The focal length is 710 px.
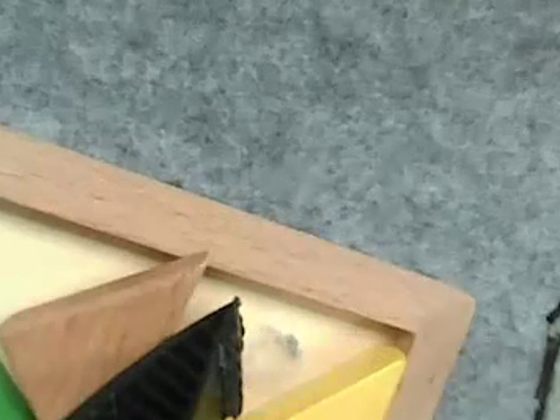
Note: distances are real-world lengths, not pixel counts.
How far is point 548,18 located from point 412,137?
0.112 ft

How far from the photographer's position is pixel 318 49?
12.4 centimetres

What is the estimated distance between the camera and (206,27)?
0.120 meters

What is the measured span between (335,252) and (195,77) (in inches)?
1.49

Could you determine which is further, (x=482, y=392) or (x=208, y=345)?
(x=482, y=392)

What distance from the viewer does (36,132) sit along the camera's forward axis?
0.116 meters

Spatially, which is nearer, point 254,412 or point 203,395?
point 203,395

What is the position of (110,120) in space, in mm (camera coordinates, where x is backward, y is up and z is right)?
(-118, 15, -28)

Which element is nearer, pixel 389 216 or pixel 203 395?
pixel 203 395

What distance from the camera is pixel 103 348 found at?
0.365 feet

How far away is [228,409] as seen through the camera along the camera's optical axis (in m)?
0.120

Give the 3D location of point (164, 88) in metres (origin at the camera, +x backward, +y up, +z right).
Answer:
(-0.119, 0.020, -0.019)

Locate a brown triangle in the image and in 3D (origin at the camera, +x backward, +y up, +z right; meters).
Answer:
(85, 332), at (-0.110, -0.019, -0.030)

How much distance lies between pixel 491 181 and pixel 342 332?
1.59 inches

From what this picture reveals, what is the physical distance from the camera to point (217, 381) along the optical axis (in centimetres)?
11.3

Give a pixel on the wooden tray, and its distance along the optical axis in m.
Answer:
(250, 255), 0.117 m

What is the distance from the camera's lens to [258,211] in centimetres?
12.6

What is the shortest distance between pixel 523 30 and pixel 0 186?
0.095 m

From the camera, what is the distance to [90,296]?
0.369ft
